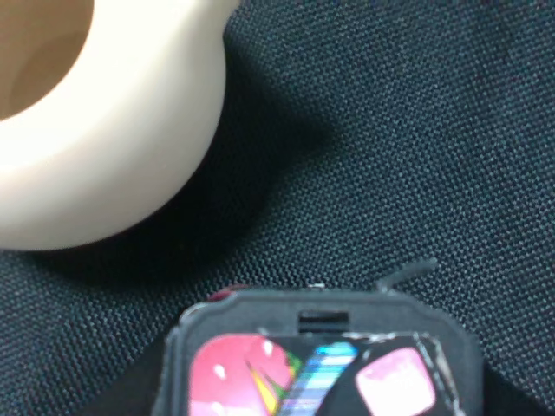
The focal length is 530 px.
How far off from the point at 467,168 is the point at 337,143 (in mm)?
39

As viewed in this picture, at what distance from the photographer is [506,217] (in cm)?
15.4

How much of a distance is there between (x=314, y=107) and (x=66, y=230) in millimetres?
80

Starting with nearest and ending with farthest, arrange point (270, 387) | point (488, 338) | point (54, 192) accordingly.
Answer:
point (270, 387), point (54, 192), point (488, 338)

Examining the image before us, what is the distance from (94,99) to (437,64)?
0.106m

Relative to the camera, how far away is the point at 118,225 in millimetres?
122

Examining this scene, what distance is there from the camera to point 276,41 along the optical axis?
16.1cm

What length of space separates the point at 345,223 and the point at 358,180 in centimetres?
1.3

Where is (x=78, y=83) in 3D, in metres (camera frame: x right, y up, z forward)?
(-0.036, 0.023, 0.095)

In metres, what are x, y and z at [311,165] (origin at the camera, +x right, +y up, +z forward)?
(0.010, 0.013, 0.156)

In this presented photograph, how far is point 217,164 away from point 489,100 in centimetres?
8.3

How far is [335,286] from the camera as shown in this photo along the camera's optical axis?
0.150 metres

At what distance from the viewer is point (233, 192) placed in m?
0.154

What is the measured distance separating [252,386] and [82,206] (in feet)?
0.175

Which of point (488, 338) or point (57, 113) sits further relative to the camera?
point (488, 338)

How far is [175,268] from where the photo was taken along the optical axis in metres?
0.151

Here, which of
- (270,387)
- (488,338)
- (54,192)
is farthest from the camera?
(488,338)

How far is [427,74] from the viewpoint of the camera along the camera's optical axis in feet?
0.523

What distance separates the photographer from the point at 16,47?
14.8cm

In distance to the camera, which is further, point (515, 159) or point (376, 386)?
point (515, 159)

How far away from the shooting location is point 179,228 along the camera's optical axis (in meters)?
0.153

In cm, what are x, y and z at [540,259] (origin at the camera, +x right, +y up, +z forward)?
(7.5, -1.4, 15.3)

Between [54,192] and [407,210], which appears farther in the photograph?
[407,210]
